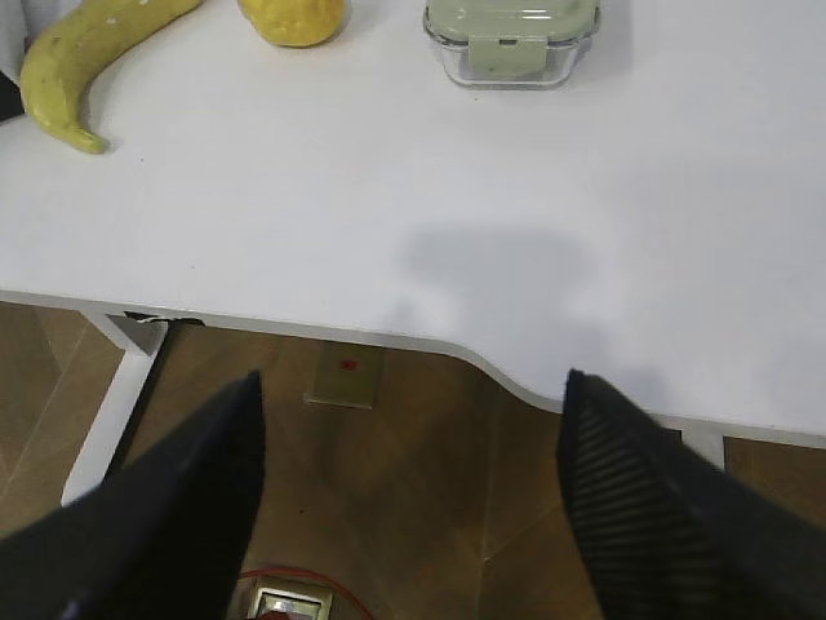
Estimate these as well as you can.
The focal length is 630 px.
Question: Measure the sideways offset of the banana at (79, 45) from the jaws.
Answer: left 0.224 m

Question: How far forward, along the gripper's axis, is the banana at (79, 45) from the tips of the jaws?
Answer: about 0.384 m

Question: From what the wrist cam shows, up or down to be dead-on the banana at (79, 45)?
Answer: up

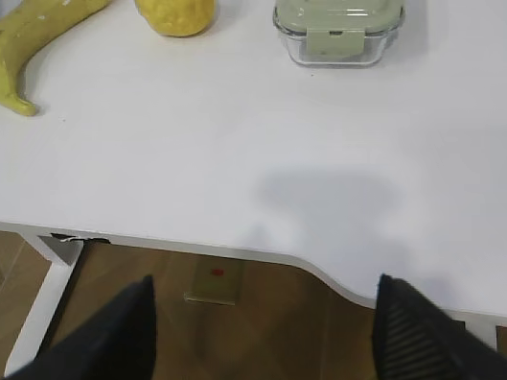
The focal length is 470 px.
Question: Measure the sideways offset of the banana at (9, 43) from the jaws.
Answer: left 0.229 m

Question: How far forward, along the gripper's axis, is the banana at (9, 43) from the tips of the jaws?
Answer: about 0.374 m

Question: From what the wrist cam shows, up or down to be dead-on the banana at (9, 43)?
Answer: up

